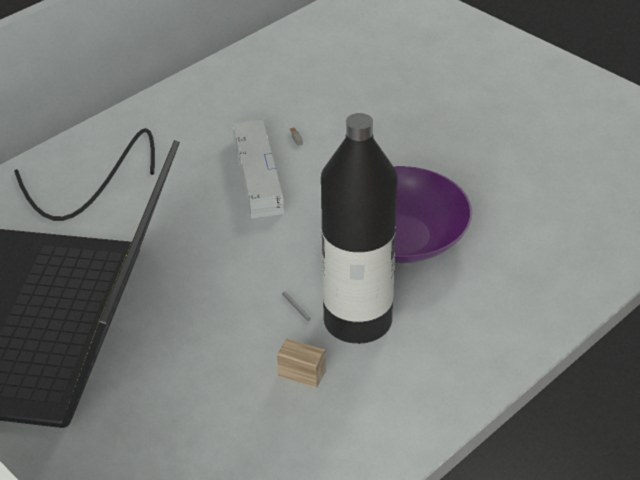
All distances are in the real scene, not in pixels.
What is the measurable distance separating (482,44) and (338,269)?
0.726m

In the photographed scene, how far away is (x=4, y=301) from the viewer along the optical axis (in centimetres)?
150.4

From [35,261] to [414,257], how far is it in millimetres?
505

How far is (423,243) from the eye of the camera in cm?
158.5

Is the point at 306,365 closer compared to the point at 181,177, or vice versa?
the point at 306,365

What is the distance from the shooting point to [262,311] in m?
1.500

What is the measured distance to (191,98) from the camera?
1854 millimetres

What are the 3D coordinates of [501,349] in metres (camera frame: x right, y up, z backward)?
(0.225, -0.136, -1.445)

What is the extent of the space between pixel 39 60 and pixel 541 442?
4.097 feet

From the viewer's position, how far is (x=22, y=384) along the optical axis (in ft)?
4.585

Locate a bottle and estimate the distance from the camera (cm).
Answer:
[358, 236], 133.5 cm

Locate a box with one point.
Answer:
[258, 169]

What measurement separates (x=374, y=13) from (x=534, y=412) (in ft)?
3.026

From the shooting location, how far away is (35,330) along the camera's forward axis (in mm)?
1464

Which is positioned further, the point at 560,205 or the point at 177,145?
the point at 560,205

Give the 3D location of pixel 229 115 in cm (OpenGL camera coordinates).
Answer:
(-14.1, 19.4, -181.9)

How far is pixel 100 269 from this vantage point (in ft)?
5.067

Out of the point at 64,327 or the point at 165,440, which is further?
the point at 64,327

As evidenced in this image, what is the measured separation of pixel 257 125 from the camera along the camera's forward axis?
1739 millimetres
